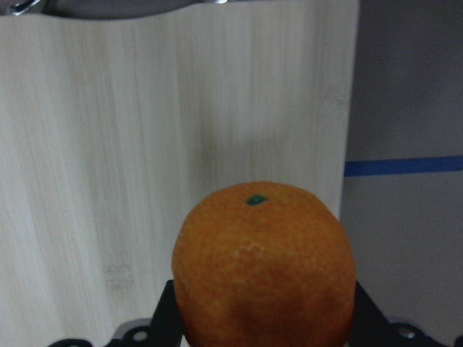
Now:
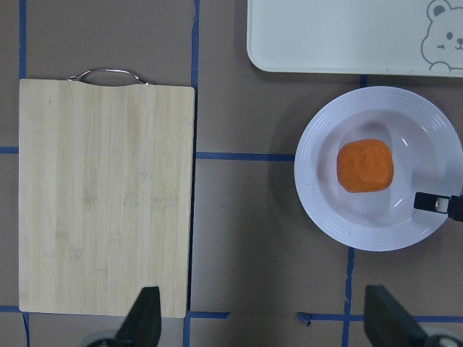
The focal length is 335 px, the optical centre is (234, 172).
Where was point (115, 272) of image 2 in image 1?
out of view
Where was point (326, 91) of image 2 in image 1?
out of view
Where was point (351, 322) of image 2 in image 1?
out of view
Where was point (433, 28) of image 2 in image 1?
out of view
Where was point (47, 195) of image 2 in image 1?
out of view
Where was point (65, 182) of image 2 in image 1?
[8, 264]
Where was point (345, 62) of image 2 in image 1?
out of view
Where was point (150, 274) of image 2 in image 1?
out of view
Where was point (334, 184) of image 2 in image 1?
out of view
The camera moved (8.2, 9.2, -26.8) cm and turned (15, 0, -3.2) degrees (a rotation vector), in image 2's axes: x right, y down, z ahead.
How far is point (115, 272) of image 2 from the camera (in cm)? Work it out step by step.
In image 1: out of view, so can't triangulate
Depth by eye: about 47.4 cm
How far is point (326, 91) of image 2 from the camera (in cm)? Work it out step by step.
In image 1: out of view, so can't triangulate
Depth by eye: about 47.9 cm
